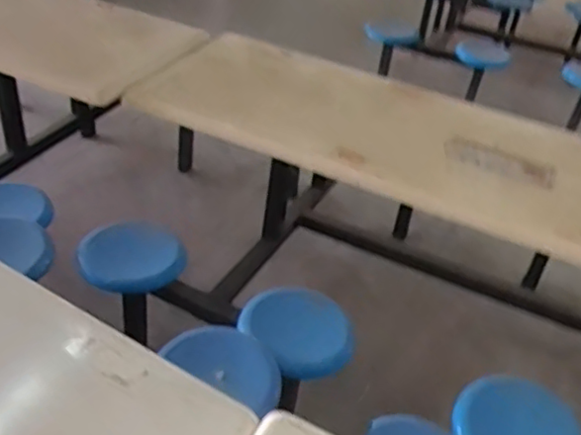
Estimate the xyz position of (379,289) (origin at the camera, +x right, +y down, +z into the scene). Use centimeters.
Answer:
(31.9, 25.7, 227.5)

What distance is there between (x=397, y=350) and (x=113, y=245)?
959 millimetres

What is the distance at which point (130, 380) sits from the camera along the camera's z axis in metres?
0.95

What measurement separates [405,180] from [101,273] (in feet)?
2.68

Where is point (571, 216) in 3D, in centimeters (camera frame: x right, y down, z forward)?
(76.6, -0.4, 174.1)

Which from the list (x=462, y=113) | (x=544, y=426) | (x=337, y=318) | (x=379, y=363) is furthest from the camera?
(x=379, y=363)

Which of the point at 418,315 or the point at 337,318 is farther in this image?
the point at 418,315

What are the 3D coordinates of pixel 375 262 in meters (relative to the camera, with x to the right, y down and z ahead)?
(0.312, 0.165, 2.331)

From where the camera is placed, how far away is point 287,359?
143.8 centimetres

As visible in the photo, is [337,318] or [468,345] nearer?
[337,318]

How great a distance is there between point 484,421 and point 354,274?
100.4 centimetres

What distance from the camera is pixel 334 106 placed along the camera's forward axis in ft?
5.91

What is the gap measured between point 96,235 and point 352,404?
902mm

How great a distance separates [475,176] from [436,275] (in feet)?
1.90

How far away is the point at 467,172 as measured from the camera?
164.0 cm

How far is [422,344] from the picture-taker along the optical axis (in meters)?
2.00

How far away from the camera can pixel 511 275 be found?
2.41m

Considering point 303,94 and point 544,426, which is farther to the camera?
point 303,94

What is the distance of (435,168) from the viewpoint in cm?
168.8

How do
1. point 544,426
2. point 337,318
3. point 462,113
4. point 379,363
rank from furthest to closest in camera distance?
point 379,363 → point 462,113 → point 337,318 → point 544,426

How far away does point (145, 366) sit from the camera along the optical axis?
3.218 feet

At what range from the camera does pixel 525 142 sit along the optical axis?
66.91 inches

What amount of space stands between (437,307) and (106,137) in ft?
5.26
